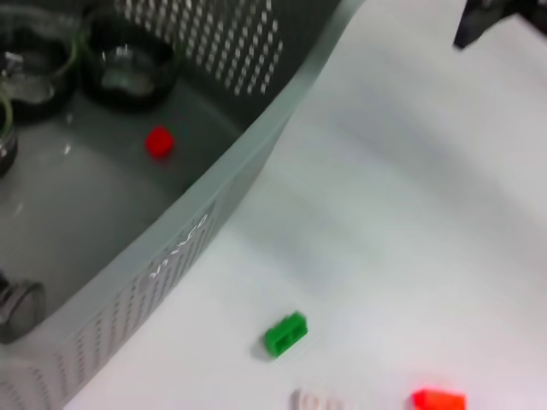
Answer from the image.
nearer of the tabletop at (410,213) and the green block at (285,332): green block
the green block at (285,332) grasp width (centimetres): 2
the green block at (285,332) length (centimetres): 3
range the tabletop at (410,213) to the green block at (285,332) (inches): 7
